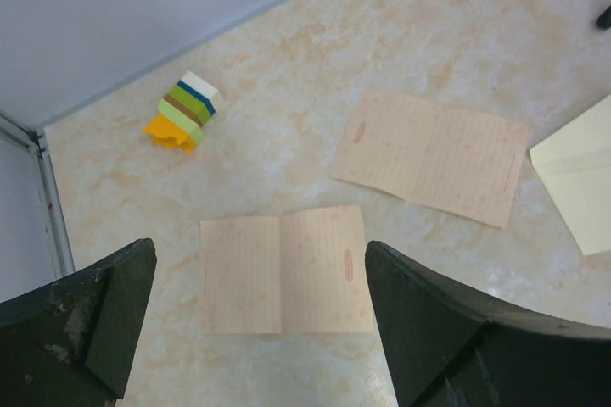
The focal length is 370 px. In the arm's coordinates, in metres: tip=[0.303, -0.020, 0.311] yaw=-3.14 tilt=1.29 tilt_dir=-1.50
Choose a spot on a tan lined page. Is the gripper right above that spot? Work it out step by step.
Tan lined page: pixel (239, 296)
Where the gripper would land: (319, 323)
Gap right in the image ≈ -0.092 m
Gap up in the image ≈ 0.032 m
Image right, in the arm's axes = (cos(yaw), sin(yaw)) = (cos(-3.14), sin(-3.14)) = (-1.000, -0.002)
Image up, in the arm's axes = (-sin(yaw), cos(yaw)) = (0.002, -1.000)
Move = gap right × image right + gap up × image up = -0.092 × (-1.000, -0.002) + 0.032 × (0.002, -1.000) = (0.092, -0.032) m
Target = tip + move = (0.303, -0.020) + (0.092, -0.032) = (0.395, -0.052) m
Distance to move = √(0.092² + (-0.032)²) = 0.097 m
Lined up (within 0.02 m)? 0.097 ≥ 0.02, so no
